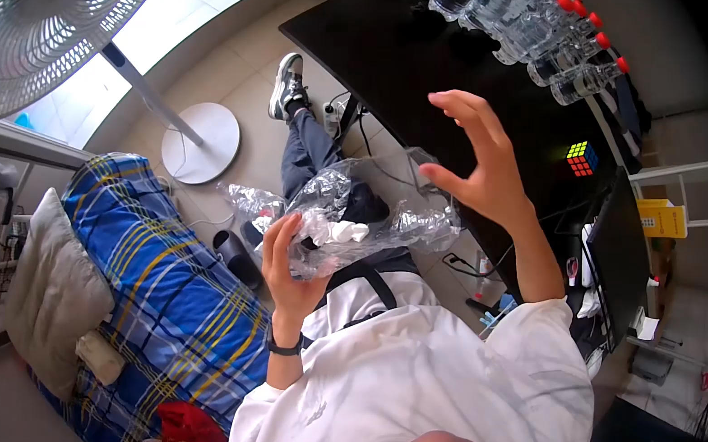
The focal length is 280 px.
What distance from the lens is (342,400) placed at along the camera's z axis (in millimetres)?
324

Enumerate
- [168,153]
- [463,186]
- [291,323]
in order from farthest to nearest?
[168,153] → [291,323] → [463,186]

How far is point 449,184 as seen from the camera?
0.900 feet

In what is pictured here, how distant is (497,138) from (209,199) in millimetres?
1076

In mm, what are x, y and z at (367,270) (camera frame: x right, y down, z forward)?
(28, 103, 575)

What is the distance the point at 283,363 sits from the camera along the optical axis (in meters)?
0.380

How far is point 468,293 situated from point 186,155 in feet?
4.545

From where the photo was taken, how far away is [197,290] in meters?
0.559

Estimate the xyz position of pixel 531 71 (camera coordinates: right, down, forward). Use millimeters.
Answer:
(408, -354, 475)

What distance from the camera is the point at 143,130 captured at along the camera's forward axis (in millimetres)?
920

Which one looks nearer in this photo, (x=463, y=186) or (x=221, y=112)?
(x=463, y=186)

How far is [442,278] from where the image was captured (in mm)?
1235

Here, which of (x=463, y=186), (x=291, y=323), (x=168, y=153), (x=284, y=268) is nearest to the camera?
(x=463, y=186)

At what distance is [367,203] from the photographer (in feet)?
1.413

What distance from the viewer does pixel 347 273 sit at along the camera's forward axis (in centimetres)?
57.7

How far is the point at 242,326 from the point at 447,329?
1.556 feet

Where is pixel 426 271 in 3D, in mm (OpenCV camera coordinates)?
(337, 232, 1246)

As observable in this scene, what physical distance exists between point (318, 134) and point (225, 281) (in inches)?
21.15

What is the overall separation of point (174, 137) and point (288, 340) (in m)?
1.010

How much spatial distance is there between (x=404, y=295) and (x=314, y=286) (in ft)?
0.867

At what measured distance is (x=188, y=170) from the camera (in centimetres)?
96.0

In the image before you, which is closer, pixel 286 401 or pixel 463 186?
pixel 463 186

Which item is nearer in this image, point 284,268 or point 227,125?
point 284,268
